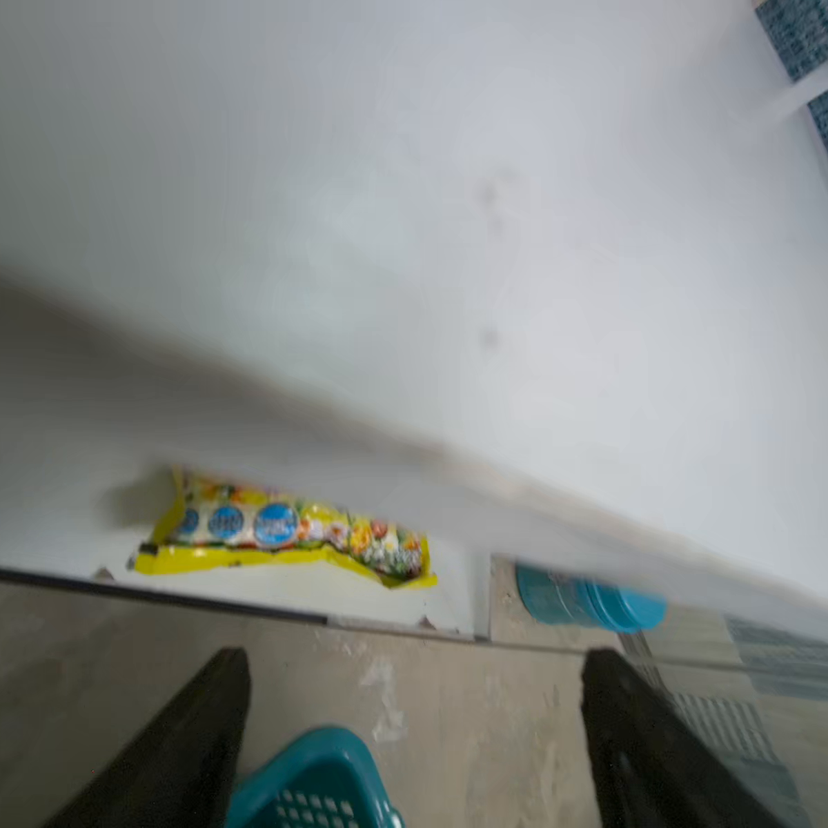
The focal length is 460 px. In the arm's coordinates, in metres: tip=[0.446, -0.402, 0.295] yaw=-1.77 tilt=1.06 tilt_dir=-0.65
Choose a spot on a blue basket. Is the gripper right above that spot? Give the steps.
Blue basket: at (320, 783)
Where the gripper would land: (154, 643)
Gap right in the image ≈ 0.072 m
Gap up in the image ≈ -0.061 m
Image right, in the arm's axes = (cos(yaw), sin(yaw)) = (cos(-1.77), sin(-1.77)) = (-0.198, -0.980)
Image up, in the arm's axes = (-sin(yaw), cos(yaw)) = (0.980, -0.198)
Move = gap right * image right + gap up * image up = 0.072 * (-0.198, -0.980) + (-0.061) * (0.980, -0.198) = (-0.074, -0.058) m
Goal = tip + move = (0.446, -0.402) + (-0.074, -0.058) = (0.372, -0.460) m
Length of the move = sqrt((-0.074)^2 + (-0.058)^2) = 0.094 m
Lined up (within 0.02 m)? 0.094 >= 0.02, so no
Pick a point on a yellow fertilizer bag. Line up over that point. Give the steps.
Yellow fertilizer bag: at (228, 524)
Where the gripper would land: (154, 643)
Gap right in the image ≈ -0.021 m, after correcting for the viewing angle (in raw pixels, the point is right of the landing spot)
Gap up in the image ≈ 0.037 m
Image right, in the arm's axes = (cos(yaw), sin(yaw)) = (cos(-1.77), sin(-1.77)) = (-0.198, -0.980)
Image up, in the arm's axes = (-sin(yaw), cos(yaw)) = (0.980, -0.198)
Move = gap right * image right + gap up * image up = -0.021 * (-0.198, -0.980) + 0.037 * (0.980, -0.198) = (0.040, 0.013) m
Goal = tip + move = (0.446, -0.402) + (0.040, 0.013) = (0.486, -0.389) m
Length of the move = sqrt(0.040^2 + 0.013^2) = 0.042 m
Already lined up (within 0.02 m)? 0.042 >= 0.02, so no
